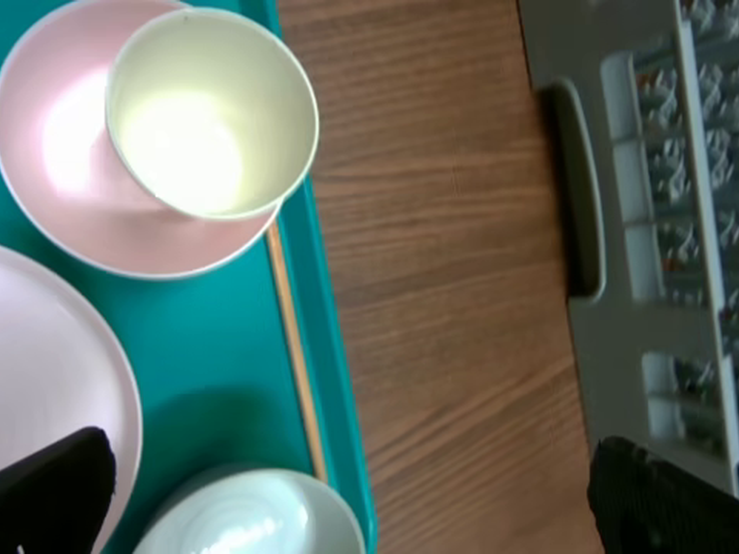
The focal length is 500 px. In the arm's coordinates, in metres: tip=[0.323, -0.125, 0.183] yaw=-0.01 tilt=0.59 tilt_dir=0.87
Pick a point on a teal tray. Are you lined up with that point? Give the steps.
Teal tray: pixel (196, 325)
Going straight down, the gripper lands at: (213, 336)
Offset right in the picture ≈ -0.009 m
Offset up in the picture ≈ 0.006 m
Picture right, in the arm's axes = (cos(yaw), sin(yaw)) = (cos(-0.01), sin(-0.01)) = (1.000, -0.010)
Picture up, in the arm's axes = (-sin(yaw), cos(yaw)) = (0.010, 1.000)
Move = offset right · picture right + offset up · picture up = -0.009 · (1.000, -0.010) + 0.006 · (0.010, 1.000) = (-0.009, 0.006) m
New position = tip + move = (0.323, -0.125) + (-0.009, 0.006) = (0.314, -0.119) m
Distance to move = √((-0.009)² + 0.006²) = 0.011 m
Lined up (within 0.02 m)? 0.011 < 0.02, so yes
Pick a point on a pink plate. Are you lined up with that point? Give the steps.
Pink plate: pixel (83, 200)
Going straight down, the gripper lands at: (213, 336)
Offset right in the picture ≈ -0.061 m
Offset up in the picture ≈ 0.066 m
Picture right, in the arm's axes = (cos(yaw), sin(yaw)) = (cos(-0.01), sin(-0.01)) = (1.000, -0.010)
Picture up, in the arm's axes = (-sin(yaw), cos(yaw)) = (0.010, 1.000)
Move = offset right · picture right + offset up · picture up = -0.061 · (1.000, -0.010) + 0.066 · (0.010, 1.000) = (-0.060, 0.067) m
New position = tip + move = (0.323, -0.125) + (-0.060, 0.067) = (0.263, -0.058) m
Distance to move = √((-0.060)² + 0.067²) = 0.090 m
Lined up (within 0.02 m)? 0.090 ≥ 0.02, so no
